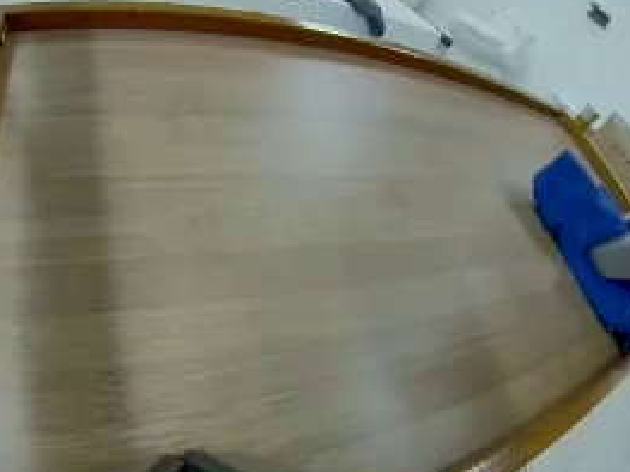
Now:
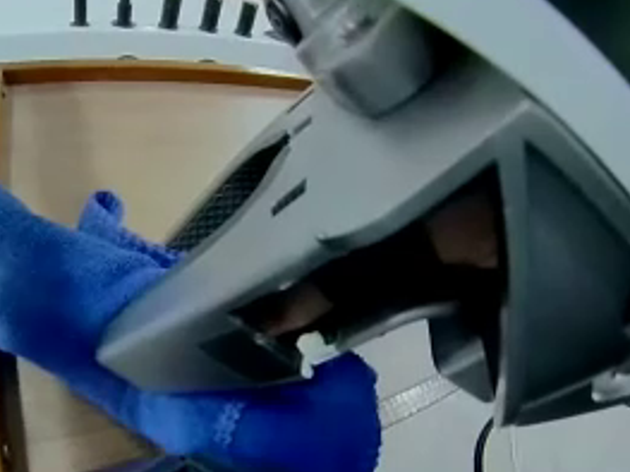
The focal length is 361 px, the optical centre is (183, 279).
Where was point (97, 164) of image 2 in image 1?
[105, 130]
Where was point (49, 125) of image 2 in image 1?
[55, 80]
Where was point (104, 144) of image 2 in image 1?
[117, 106]
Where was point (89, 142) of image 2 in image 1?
[100, 102]
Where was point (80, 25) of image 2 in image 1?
out of view
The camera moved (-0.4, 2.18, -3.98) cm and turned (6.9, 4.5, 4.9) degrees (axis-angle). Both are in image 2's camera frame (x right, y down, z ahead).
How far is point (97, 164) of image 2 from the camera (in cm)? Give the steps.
Match in image 1: (105, 130)
Lens distortion: too large to triangulate
Depth by eye ≈ 21.2 cm
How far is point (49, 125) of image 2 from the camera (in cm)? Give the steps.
Match in image 1: (55, 80)
Lens distortion: too large to triangulate
Depth by eye ≈ 22.4 cm
